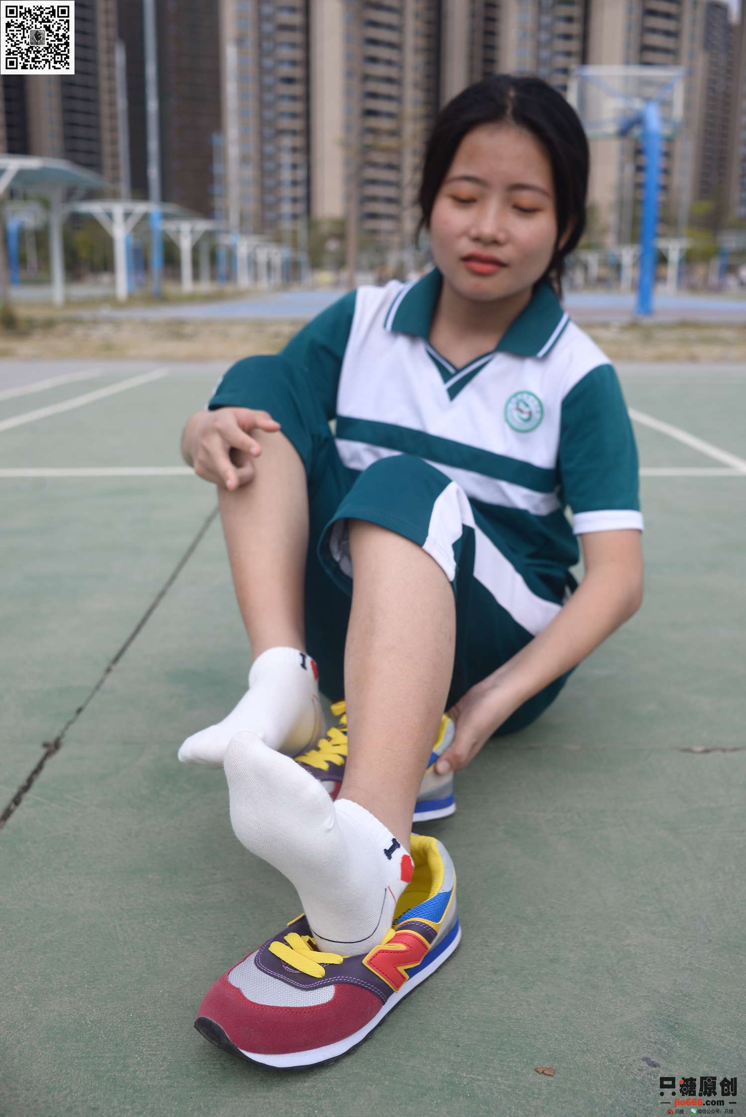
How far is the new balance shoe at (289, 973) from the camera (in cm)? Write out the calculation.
Edge pixels: (208, 1039), (449, 854)
Actual size across the line of sight ≈ 24.6 cm
Apparent size = √((449 − 208)² + (1039 − 854)²) = 304 px
Focal length ≈ 1090 px
Depth = focal length × actual size / apparent size = 1090 × 24.6 / 304 = 88.2 cm
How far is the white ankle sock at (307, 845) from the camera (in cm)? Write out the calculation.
Edge pixels: (224, 759), (391, 926)
Actual size across the line of sight ≈ 18.9 cm
Apparent size = √((391 − 224)² + (926 − 759)²) = 236 px
Depth = focal length × actual size / apparent size = 1090 × 18.9 / 236 = 87.3 cm
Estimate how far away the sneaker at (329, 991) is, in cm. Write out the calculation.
Edge pixels: (206, 1038), (448, 852)
Actual size across the line of sight ≈ 24.6 cm
Apparent size = √((448 − 206)² + (1038 − 852)²) = 305 px
Depth = focal length × actual size / apparent size = 1090 × 24.6 / 305 = 87.9 cm
